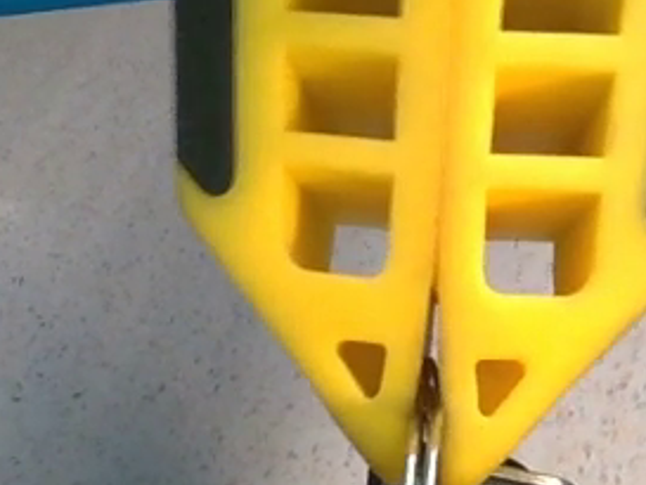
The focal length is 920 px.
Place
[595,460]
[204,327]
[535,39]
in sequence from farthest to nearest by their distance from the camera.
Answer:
1. [204,327]
2. [595,460]
3. [535,39]

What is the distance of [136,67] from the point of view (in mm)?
654

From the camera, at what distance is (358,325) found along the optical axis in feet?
0.29

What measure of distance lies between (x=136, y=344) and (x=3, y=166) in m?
0.21

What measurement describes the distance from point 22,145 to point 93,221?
11.5 cm

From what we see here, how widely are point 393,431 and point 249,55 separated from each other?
0.127 ft

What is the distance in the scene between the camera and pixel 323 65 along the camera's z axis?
86 millimetres

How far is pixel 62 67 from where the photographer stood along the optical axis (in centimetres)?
68.1

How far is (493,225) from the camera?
0.09 meters

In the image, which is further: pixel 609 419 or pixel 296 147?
pixel 609 419

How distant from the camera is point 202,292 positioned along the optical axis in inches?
18.34

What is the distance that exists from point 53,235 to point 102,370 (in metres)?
0.12

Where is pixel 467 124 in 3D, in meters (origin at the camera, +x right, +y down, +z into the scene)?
(0.013, -0.011, 0.083)

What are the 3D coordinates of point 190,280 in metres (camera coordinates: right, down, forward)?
(-0.067, 0.019, 0.474)

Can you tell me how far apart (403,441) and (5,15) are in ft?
2.58

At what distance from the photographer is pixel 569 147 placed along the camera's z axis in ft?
0.32

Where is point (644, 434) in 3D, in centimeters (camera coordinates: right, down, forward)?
(12.4, 7.4, 34.7)

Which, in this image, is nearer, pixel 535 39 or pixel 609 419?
pixel 535 39

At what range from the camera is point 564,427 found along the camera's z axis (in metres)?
0.36

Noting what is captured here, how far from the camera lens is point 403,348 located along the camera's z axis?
3.48 inches

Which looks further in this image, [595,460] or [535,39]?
[595,460]

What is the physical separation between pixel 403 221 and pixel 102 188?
488 mm

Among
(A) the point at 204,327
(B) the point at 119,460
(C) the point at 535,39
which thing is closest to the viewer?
(C) the point at 535,39
